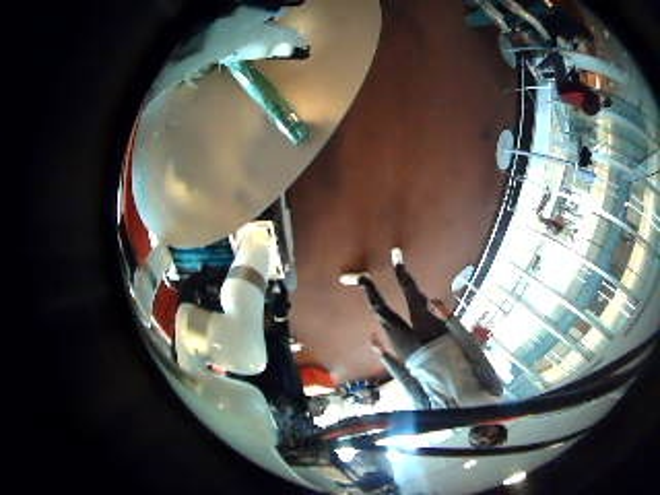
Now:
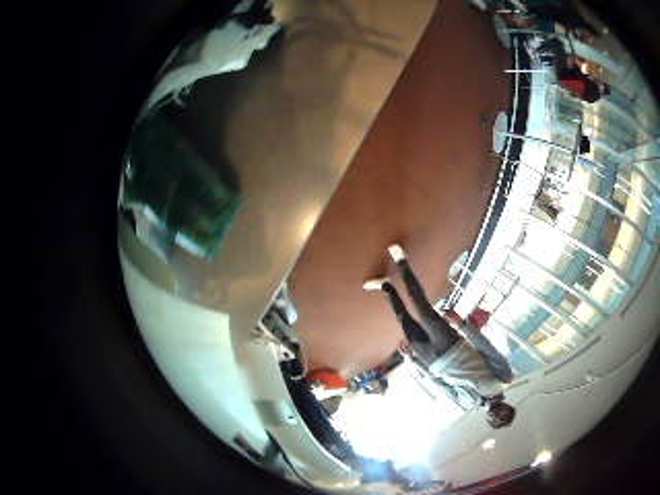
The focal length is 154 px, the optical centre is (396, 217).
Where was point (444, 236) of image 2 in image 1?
[446, 246]
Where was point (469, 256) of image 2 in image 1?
[474, 272]
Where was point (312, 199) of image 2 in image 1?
[316, 145]
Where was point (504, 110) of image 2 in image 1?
[509, 128]
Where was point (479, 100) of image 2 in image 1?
[480, 118]
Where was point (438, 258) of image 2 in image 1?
[440, 270]
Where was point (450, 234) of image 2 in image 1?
[453, 245]
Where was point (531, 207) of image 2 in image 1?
[538, 225]
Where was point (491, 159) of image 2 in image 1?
[496, 175]
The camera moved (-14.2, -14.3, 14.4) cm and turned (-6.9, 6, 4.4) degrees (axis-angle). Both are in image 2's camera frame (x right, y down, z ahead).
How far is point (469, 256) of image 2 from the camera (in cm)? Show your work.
In image 1: (474, 272)
Lens distortion: too large to triangulate
Estimated depth ≈ 282.2 cm
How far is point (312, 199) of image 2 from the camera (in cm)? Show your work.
In image 1: (316, 145)
Lens distortion: too large to triangulate
Estimated depth ≈ 7.7 cm
